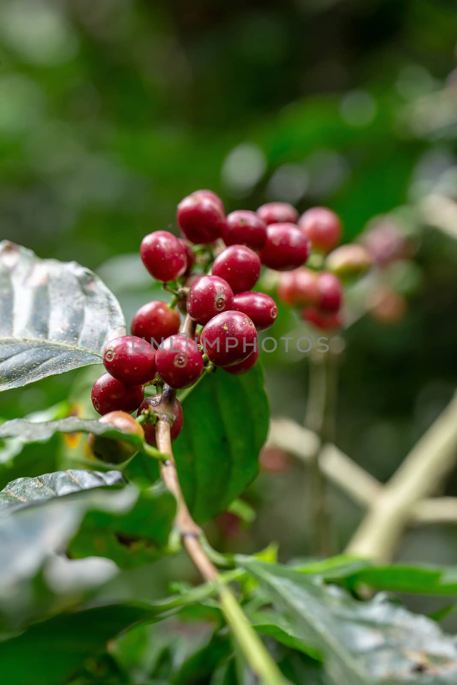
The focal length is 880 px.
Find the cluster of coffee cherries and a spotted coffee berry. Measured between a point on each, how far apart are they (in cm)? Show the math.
Cluster of coffee cherries: at (204, 299), depth ~ 22.8 cm
Spotted coffee berry: at (229, 338), depth ~ 21.9 cm
Difference in the image plane ~ 1.2 cm
Depth difference = 22.8 - 21.9 = 0.9 cm
Distance = sqrt(difference in the image plane**2 + depth difference**2) = sqrt(1.2**2 + 0.9**2) = 1.5 cm
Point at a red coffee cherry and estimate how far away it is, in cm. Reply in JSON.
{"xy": [112, 445], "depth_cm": 21.2}
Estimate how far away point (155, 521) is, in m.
0.196
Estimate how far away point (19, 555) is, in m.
0.180
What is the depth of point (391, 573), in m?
0.265
